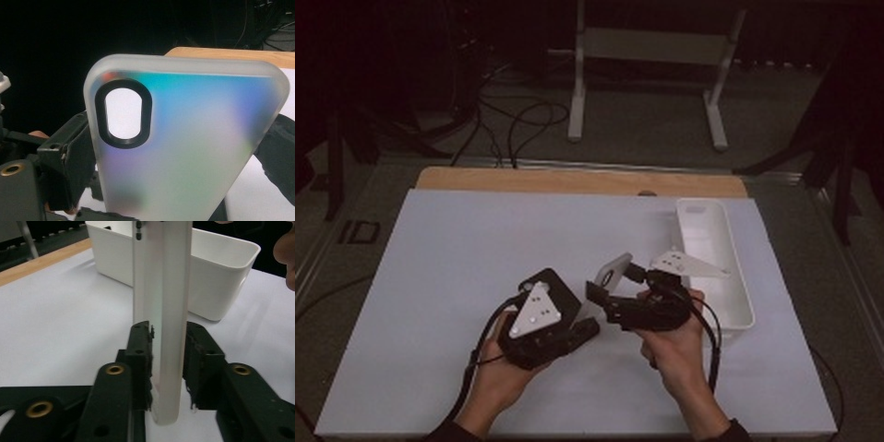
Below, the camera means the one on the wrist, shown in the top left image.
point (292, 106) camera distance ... 301 millimeters
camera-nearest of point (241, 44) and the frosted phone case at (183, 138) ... The frosted phone case at (183, 138)
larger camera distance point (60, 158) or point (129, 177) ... Point (129, 177)
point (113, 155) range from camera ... 80 millimeters
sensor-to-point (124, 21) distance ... 1251 millimeters
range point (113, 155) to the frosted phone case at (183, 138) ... 28 millimeters
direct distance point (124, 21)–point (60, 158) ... 1320 millimeters
